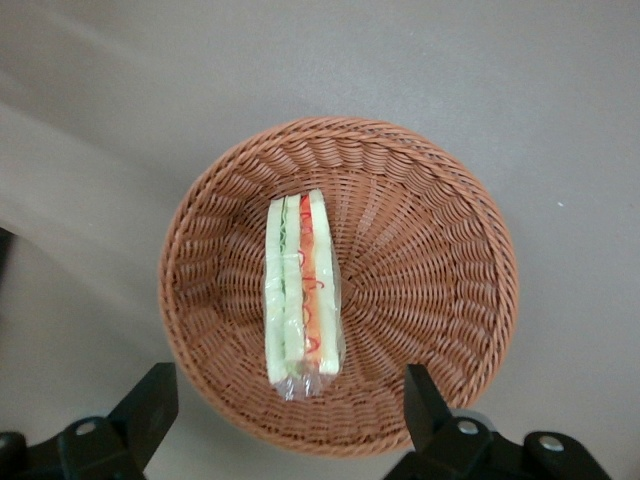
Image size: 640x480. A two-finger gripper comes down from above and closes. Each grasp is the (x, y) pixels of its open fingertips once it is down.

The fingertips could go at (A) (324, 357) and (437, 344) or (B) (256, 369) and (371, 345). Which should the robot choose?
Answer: B

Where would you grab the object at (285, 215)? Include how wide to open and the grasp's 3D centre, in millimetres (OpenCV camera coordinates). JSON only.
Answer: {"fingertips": [[247, 331], [358, 307]], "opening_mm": 81, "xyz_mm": [-15, 52, 270]}

